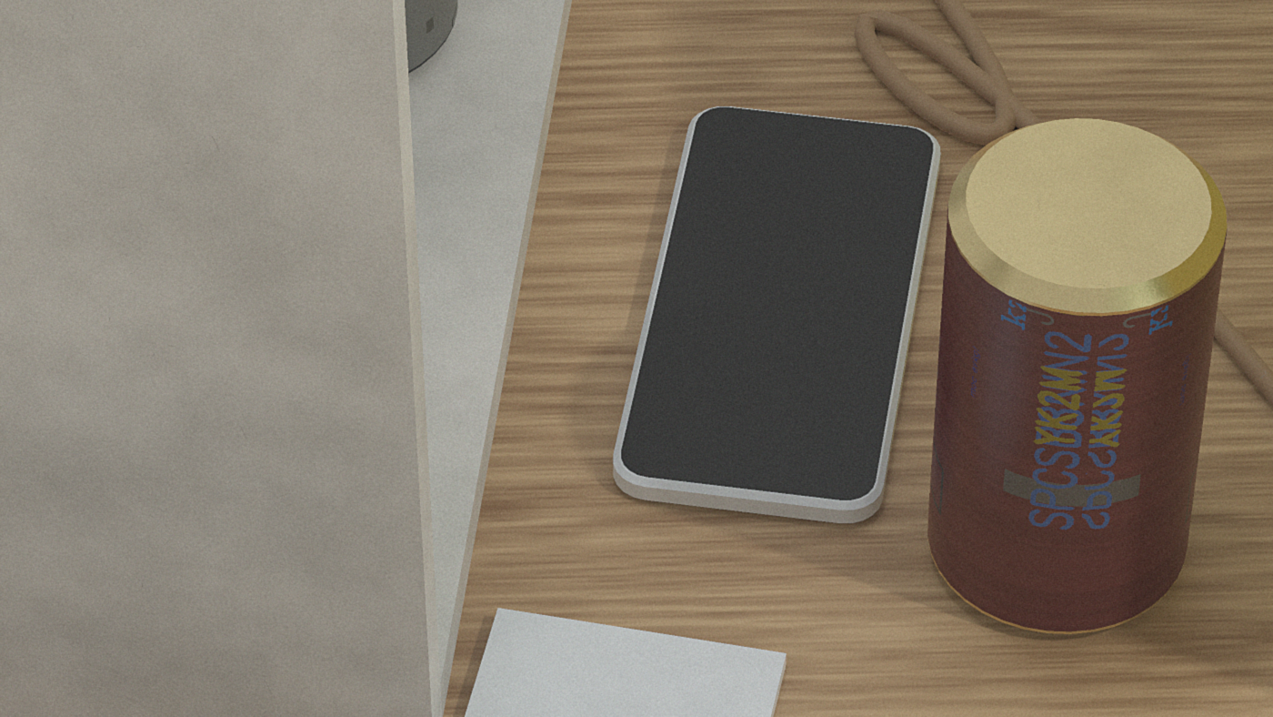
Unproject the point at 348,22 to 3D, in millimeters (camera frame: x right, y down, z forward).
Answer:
(-59, -69, 939)

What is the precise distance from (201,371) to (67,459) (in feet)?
0.15

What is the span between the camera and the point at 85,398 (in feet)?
3.38

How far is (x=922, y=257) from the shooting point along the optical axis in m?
1.23

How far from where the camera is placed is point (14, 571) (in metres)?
1.08

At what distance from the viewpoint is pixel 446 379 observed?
1.19 m

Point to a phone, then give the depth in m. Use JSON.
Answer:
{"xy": [780, 316], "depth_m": 1.210}

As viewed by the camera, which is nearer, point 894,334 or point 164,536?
point 164,536

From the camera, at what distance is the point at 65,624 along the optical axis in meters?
1.09

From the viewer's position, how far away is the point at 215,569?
106.7cm

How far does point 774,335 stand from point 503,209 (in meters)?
0.08

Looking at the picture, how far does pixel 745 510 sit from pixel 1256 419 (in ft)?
0.46

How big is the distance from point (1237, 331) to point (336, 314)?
30.7 centimetres

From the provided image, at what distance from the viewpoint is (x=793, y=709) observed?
1.13m

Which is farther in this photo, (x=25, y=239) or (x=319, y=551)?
(x=319, y=551)

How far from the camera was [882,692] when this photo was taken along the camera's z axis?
113.0 cm

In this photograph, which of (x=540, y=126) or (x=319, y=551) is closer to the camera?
(x=319, y=551)

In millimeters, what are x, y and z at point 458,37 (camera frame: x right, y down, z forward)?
(-50, -90, 1279)
